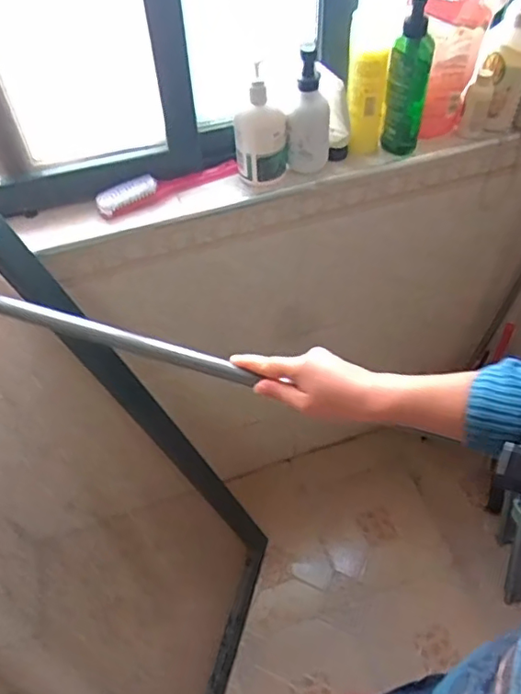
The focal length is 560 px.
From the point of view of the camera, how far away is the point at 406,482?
60.43 inches

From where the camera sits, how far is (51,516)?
0.878 metres

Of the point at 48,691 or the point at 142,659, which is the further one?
the point at 142,659

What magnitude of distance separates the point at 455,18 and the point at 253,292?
53.5 cm

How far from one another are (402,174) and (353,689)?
1114 millimetres

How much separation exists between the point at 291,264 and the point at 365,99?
0.975 ft

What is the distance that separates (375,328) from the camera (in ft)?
3.941

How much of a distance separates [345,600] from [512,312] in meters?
0.814

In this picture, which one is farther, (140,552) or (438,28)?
(140,552)

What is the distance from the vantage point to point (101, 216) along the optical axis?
0.834 m

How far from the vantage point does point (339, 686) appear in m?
1.294

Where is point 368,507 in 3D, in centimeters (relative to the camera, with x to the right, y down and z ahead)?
(29.2, 43.1, 153.5)

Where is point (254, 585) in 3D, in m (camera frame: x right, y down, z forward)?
(-0.017, 0.607, 1.464)

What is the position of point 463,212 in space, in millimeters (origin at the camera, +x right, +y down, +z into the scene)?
(384, -255, 1055)

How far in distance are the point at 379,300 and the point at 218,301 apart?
0.342m

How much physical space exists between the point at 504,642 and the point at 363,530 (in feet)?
3.242

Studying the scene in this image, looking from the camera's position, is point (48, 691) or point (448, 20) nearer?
point (448, 20)

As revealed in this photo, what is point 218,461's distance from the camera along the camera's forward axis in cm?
159.4

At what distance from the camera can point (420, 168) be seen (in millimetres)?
926

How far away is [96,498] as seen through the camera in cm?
96.8

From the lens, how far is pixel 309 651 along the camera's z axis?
1.353 meters

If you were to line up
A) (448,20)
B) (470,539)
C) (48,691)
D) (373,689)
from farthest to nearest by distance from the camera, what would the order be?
(470,539), (373,689), (48,691), (448,20)

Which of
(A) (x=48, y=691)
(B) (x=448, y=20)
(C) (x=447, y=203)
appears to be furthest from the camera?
(C) (x=447, y=203)
